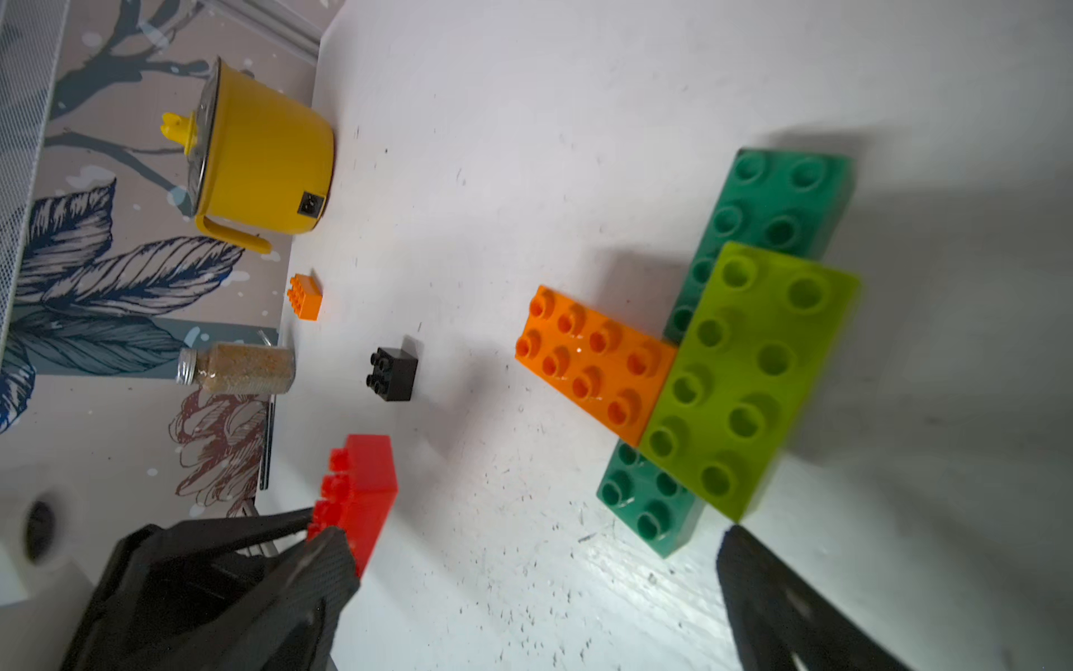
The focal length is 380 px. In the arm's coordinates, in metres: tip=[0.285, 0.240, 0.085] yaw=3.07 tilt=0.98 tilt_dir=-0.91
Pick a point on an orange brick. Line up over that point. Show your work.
Orange brick: at (596, 362)
Spot straight below the gripper: (643, 511)
Gap right in the picture ≈ -0.005 m
Gap up in the picture ≈ 0.048 m
Picture right, in the arm's axes = (cos(yaw), sin(yaw)) = (cos(3.07), sin(3.07)) = (-0.997, 0.072)
Picture up, in the arm's axes = (-sin(yaw), cos(yaw)) = (-0.072, -0.997)
Move = gap right * picture right + gap up * picture up = -0.005 * (-0.997, 0.072) + 0.048 * (-0.072, -0.997) = (0.002, -0.048) m
Target = tip + move = (0.285, 0.240) + (0.002, -0.048) = (0.287, 0.192) m
Length of the move = sqrt(0.002^2 + (-0.048)^2) = 0.048 m
Lined up already (within 0.02 m)? 0.048 >= 0.02, so no
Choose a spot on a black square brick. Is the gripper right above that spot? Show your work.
Black square brick: at (392, 376)
Spot straight below the gripper: (643, 511)
Gap right in the picture ≈ -0.196 m
Gap up in the picture ≈ 0.055 m
Picture right, in the arm's axes = (cos(yaw), sin(yaw)) = (cos(3.07), sin(3.07)) = (-0.997, 0.072)
Picture up, in the arm's axes = (-sin(yaw), cos(yaw)) = (-0.072, -0.997)
Move = gap right * picture right + gap up * picture up = -0.196 * (-0.997, 0.072) + 0.055 * (-0.072, -0.997) = (0.191, -0.069) m
Target = tip + move = (0.285, 0.240) + (0.191, -0.069) = (0.476, 0.171) m
Length of the move = sqrt(0.191^2 + (-0.069)^2) = 0.203 m
Lined up (within 0.02 m)? 0.203 >= 0.02, so no
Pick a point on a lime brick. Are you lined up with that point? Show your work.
Lime brick: at (750, 373)
Spot straight below the gripper: (643, 511)
Gap right in the picture ≈ 0.043 m
Gap up in the picture ≈ 0.040 m
Picture right, in the arm's axes = (cos(yaw), sin(yaw)) = (cos(3.07), sin(3.07)) = (-0.997, 0.072)
Picture up, in the arm's axes = (-sin(yaw), cos(yaw)) = (-0.072, -0.997)
Move = gap right * picture right + gap up * picture up = 0.043 * (-0.997, 0.072) + 0.040 * (-0.072, -0.997) = (-0.046, -0.037) m
Target = tip + move = (0.285, 0.240) + (-0.046, -0.037) = (0.239, 0.203) m
Length of the move = sqrt((-0.046)^2 + (-0.037)^2) = 0.059 m
Lined up (within 0.02 m)? 0.059 >= 0.02, so no
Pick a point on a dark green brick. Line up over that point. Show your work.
Dark green brick: at (775, 199)
Spot straight below the gripper: (643, 511)
Gap right in the picture ≈ 0.050 m
Gap up in the picture ≈ 0.090 m
Picture right, in the arm's axes = (cos(yaw), sin(yaw)) = (cos(3.07), sin(3.07)) = (-0.997, 0.072)
Picture up, in the arm's axes = (-sin(yaw), cos(yaw)) = (-0.072, -0.997)
Move = gap right * picture right + gap up * picture up = 0.050 * (-0.997, 0.072) + 0.090 * (-0.072, -0.997) = (-0.056, -0.086) m
Target = tip + move = (0.285, 0.240) + (-0.056, -0.086) = (0.229, 0.154) m
Length of the move = sqrt((-0.056)^2 + (-0.086)^2) = 0.103 m
Lined up already (within 0.02 m)? 0.103 >= 0.02, so no
